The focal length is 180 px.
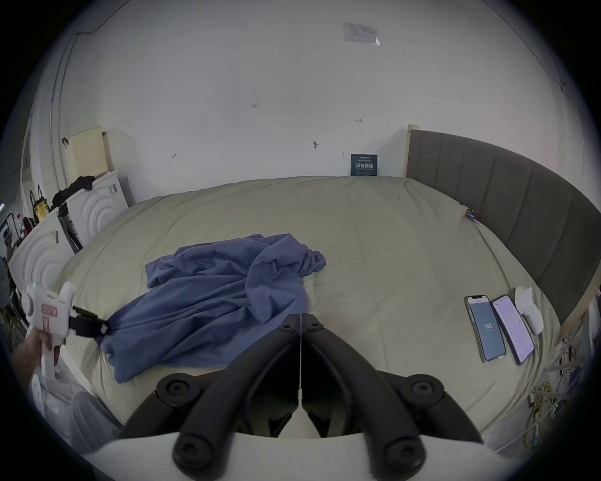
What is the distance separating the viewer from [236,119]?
0.88 metres

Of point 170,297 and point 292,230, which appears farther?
point 292,230

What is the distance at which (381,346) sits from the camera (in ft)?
0.71

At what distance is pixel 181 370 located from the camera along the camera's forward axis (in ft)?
0.59

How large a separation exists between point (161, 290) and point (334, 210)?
1.700 ft

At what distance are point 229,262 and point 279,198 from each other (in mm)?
426

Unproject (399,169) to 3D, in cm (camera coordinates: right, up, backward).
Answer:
(66.9, 48.4, -102.9)

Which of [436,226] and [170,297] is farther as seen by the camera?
[436,226]

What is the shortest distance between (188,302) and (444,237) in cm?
63.4

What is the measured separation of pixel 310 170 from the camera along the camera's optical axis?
1.07 metres

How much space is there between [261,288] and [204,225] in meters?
0.41

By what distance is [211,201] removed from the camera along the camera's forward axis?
75.0cm

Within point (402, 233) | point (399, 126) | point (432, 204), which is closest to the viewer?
point (402, 233)

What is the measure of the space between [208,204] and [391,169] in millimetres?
1118

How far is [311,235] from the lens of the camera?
1.503ft

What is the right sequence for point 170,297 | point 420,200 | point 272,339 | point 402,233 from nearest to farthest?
point 272,339, point 170,297, point 402,233, point 420,200

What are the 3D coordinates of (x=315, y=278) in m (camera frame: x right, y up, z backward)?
(0.029, -0.074, -0.339)

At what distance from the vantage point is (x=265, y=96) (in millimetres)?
804

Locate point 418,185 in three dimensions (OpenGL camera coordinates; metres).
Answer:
(0.586, 0.273, -0.730)

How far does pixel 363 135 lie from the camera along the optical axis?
92.9 centimetres

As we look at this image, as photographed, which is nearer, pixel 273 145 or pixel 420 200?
pixel 420 200

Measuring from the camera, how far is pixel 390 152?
97.3 cm

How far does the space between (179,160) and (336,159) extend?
3.595ft
